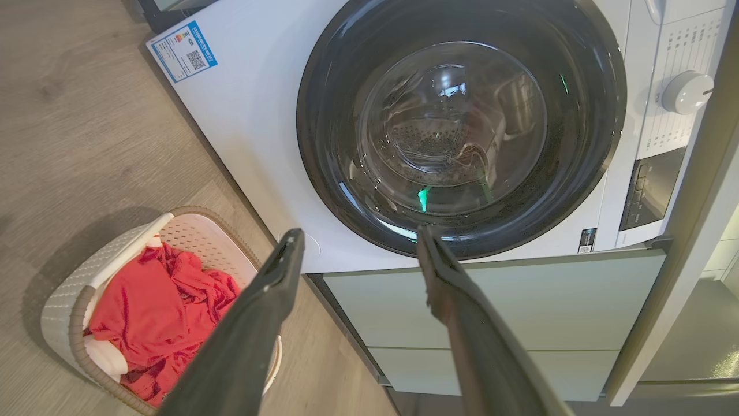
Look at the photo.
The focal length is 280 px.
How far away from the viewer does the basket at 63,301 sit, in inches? 11 in
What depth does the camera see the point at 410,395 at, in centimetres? 142 cm
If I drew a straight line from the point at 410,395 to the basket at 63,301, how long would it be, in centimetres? 155 cm
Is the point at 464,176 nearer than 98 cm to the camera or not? yes
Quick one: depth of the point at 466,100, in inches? 17 in
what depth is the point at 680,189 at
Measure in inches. 17 in
